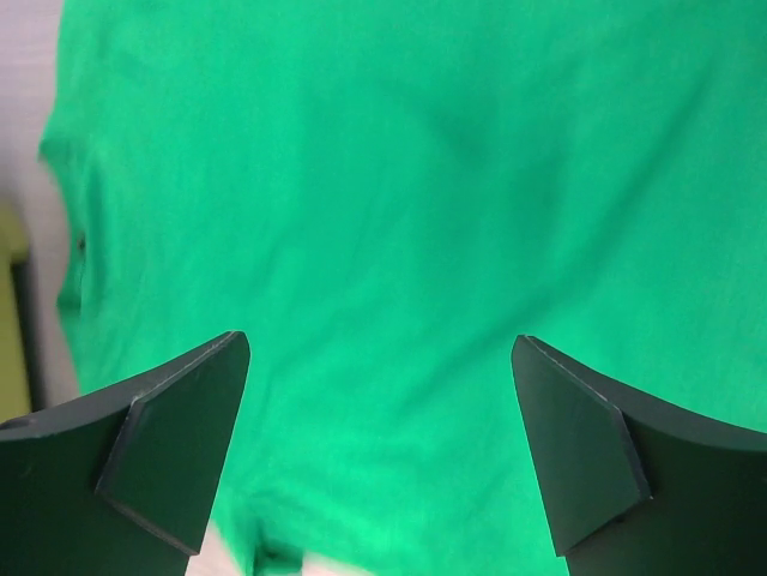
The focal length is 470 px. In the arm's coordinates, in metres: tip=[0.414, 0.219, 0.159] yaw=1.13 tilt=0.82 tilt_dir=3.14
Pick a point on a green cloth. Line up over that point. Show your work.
Green cloth: pixel (385, 189)
Where the gripper would land: (478, 287)
Error right in the picture ~ -0.059 m
Error up in the picture ~ 0.057 m
Picture right, in the arm's axes = (cos(yaw), sin(yaw)) = (cos(1.13), sin(1.13)) = (0.427, 0.904)
Picture up, in the arm's axes = (-sin(yaw), cos(yaw)) = (-0.904, 0.427)
Move = error right * picture right + error up * picture up = -0.059 * (0.427, 0.904) + 0.057 * (-0.904, 0.427) = (-0.077, -0.029) m
Target = tip + move = (0.414, 0.219) + (-0.077, -0.029) = (0.337, 0.190) m
Distance to move = sqrt((-0.077)**2 + (-0.029)**2) = 0.082 m
Lined up before moving (within 0.02 m)? 0.082 >= 0.02, so no
